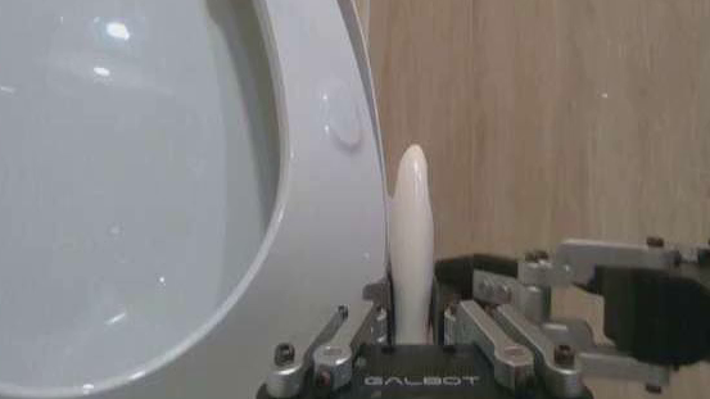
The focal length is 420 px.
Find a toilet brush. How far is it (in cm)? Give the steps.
Pixel: (410, 237)
Edge pixels: (390, 245), (433, 243)
Apparent size = sqrt((433 - 390)^2 + (245 - 243)^2) = 43 px
Real size: about 2.1 cm
Distance = focal length * real size / apparent size = 420 * 2.1 / 43 = 20.5 cm
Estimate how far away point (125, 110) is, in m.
0.267
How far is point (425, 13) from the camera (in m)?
0.740
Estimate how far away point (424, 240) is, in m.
0.201
